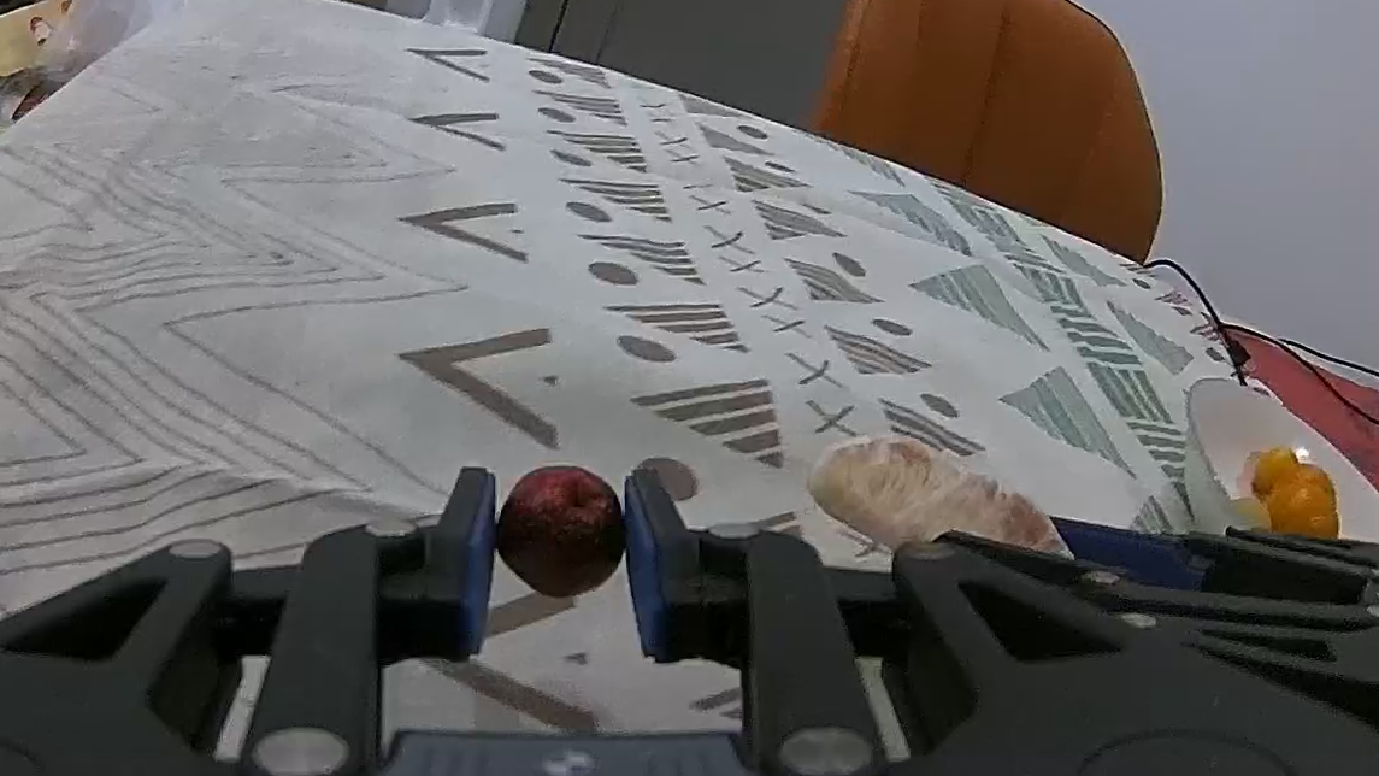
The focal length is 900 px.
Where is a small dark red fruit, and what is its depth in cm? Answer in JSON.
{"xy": [563, 530], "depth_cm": 13.0}
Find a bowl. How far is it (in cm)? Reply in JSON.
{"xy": [1238, 422], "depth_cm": 34.9}
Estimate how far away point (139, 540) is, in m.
0.167
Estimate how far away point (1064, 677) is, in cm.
6.3
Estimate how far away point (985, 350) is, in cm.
37.2
